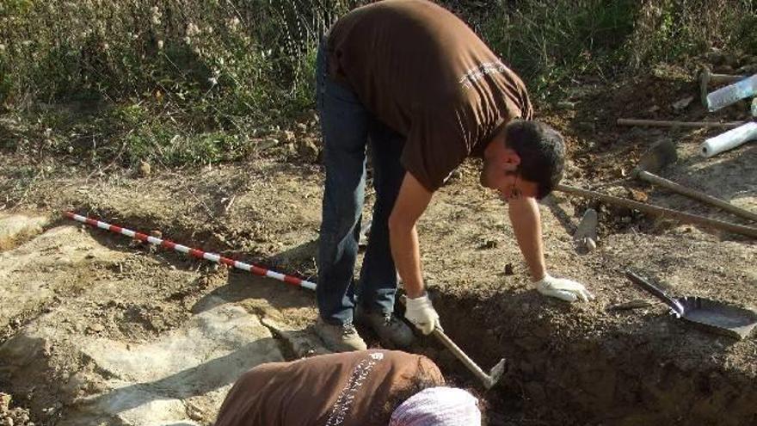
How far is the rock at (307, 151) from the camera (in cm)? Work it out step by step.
Endpoints: (296, 150), (320, 150)
Actual span ≈ 15.1 cm
Span in pixels = 320 − 296 = 24 px
Focal length ≈ 880 px
Depth = focal length × actual span ÷ span in pixels = 880 × 15.1 ÷ 24 = 553.7 cm
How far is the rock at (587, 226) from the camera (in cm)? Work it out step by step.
Endpoints: (589, 208), (584, 238)
Actual span ≈ 16.1 cm
Span in pixels = √((589 − 584)² + (238 − 208)²) = 30 px
Depth = focal length × actual span ÷ span in pixels = 880 × 16.1 ÷ 30 = 472.3 cm
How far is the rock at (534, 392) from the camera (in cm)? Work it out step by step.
Endpoints: (524, 388), (547, 388)
Actual span ≈ 10.4 cm
Span in pixels = 547 − 524 = 23 px
Depth = focal length × actual span ÷ span in pixels = 880 × 10.4 ÷ 23 = 397.9 cm
